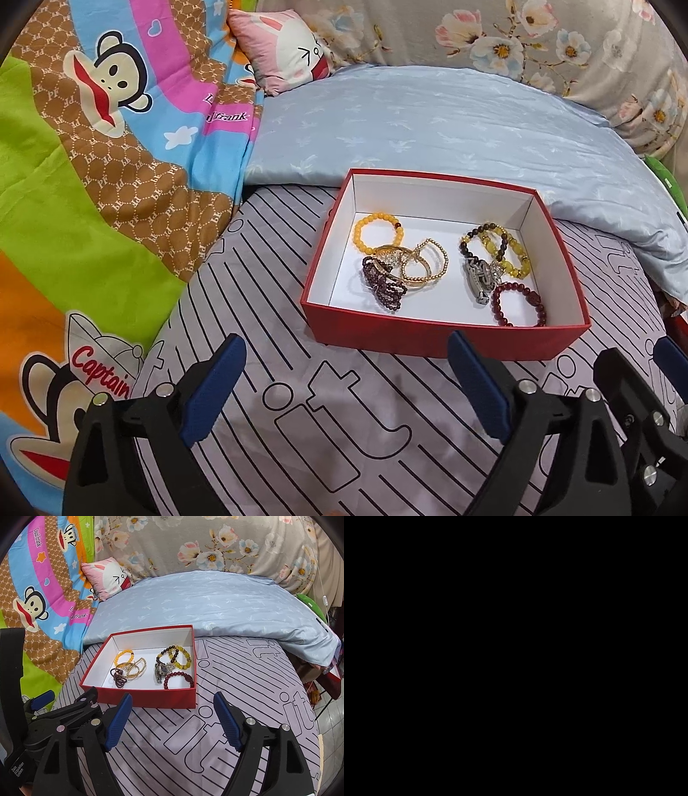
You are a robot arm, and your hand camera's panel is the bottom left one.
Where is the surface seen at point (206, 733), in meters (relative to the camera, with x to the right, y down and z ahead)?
(0.055, 0.120, 0.193)

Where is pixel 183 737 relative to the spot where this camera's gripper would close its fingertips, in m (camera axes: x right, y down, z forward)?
(0.017, 0.090, 0.065)

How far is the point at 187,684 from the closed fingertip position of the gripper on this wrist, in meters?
0.14

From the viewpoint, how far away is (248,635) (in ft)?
1.12

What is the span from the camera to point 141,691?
19.6 centimetres

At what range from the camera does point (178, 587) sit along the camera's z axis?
2.254 feet

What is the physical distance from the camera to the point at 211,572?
2.761ft

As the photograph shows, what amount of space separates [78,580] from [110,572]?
25.1cm

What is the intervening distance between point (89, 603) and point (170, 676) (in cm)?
63.4

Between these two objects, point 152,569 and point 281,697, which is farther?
point 152,569

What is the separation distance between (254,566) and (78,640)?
1.27 meters

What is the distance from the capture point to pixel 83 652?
0.43 meters

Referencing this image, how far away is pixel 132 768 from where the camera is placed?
160mm

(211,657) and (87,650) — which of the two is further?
(87,650)

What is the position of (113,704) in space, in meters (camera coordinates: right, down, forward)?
(-0.126, 0.094, 0.256)

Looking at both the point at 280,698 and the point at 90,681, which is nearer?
the point at 280,698

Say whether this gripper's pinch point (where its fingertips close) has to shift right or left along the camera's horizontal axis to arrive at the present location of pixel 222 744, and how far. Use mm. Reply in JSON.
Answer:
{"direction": "right", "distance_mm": 79}

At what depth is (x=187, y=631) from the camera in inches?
12.86

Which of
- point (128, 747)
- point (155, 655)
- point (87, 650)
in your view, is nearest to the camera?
point (128, 747)

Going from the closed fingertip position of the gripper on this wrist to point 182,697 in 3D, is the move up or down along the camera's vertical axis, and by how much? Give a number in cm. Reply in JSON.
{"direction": "down", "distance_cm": 2.0}

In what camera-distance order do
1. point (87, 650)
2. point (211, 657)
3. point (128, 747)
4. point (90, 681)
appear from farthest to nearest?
point (87, 650), point (211, 657), point (90, 681), point (128, 747)

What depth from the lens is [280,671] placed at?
9.62 inches

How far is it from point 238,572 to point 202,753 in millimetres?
1195

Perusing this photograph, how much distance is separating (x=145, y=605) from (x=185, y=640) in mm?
305

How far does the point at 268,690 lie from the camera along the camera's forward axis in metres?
0.22

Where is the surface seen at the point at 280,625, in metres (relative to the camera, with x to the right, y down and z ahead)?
(0.360, -0.117, 0.326)

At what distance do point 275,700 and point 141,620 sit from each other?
1.458 ft
